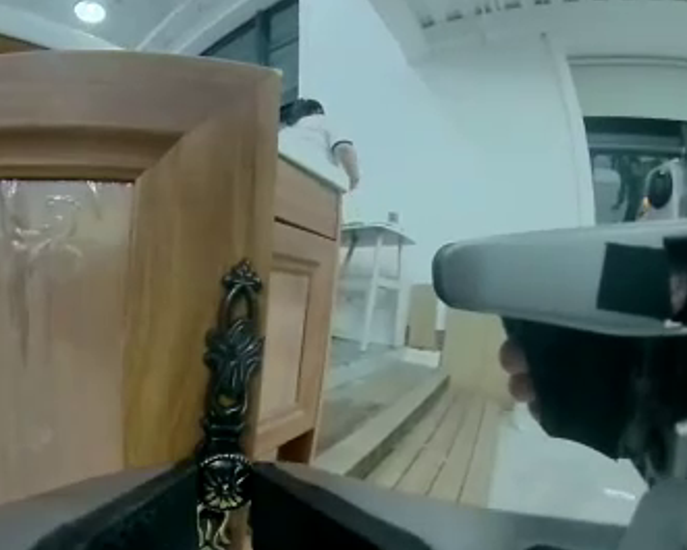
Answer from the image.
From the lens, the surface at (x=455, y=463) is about 0.99 m away.
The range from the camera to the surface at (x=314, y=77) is 3.07 m.
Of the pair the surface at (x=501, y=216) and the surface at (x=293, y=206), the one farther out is the surface at (x=501, y=216).
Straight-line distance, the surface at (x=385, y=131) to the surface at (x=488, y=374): 2.04 m.
